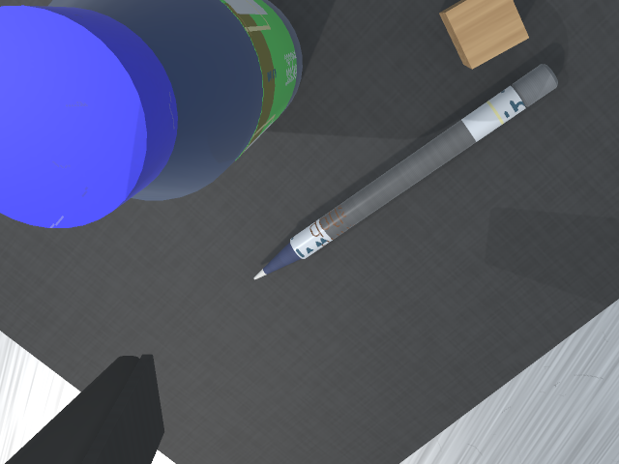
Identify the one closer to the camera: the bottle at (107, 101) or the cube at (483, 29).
the bottle
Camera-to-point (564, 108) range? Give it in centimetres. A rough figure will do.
18 cm
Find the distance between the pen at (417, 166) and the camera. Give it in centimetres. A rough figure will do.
19 cm
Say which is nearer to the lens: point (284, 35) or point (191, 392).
point (284, 35)
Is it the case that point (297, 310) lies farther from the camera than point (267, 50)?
yes
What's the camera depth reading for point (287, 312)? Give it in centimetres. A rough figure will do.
22 cm
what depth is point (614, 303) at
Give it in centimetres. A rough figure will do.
21 cm
